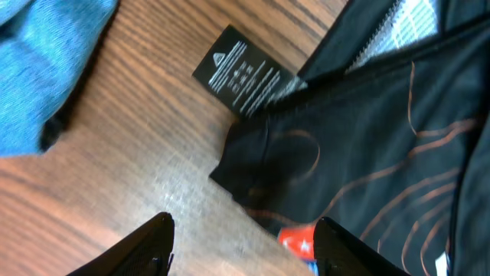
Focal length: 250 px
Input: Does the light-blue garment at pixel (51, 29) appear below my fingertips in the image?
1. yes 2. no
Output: 2
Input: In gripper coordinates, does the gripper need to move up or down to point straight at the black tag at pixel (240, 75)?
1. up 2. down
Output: 1
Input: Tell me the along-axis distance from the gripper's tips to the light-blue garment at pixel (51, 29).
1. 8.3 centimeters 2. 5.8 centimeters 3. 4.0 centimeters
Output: 3
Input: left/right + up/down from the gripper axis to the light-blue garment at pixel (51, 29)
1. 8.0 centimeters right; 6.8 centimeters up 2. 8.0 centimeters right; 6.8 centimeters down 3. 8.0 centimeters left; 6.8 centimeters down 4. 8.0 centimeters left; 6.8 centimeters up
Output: 4
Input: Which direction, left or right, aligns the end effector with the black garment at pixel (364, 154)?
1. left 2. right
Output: 2
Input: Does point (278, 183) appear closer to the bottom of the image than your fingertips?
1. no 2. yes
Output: 1
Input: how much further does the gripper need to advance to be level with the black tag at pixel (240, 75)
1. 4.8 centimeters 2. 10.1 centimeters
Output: 1
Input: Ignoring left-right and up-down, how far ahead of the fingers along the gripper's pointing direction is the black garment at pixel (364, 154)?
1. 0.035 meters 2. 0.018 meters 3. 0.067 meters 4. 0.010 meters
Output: 1
